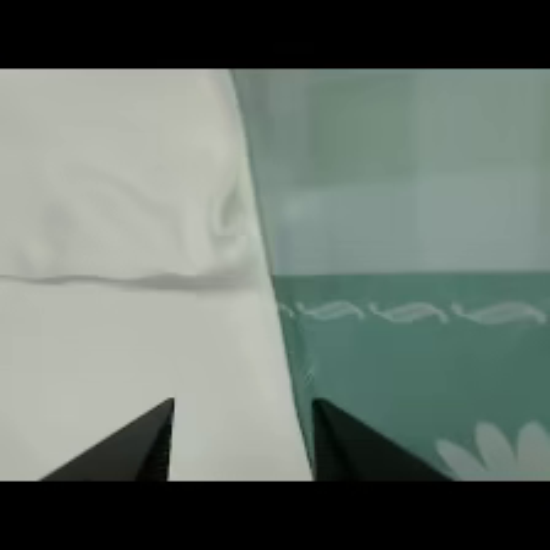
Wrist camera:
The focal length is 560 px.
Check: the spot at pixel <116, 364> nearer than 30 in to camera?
Yes
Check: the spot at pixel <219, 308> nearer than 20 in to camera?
Yes
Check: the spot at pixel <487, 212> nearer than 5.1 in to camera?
No
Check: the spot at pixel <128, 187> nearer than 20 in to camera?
Yes
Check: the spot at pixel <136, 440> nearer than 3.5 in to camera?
No
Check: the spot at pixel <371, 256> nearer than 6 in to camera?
No
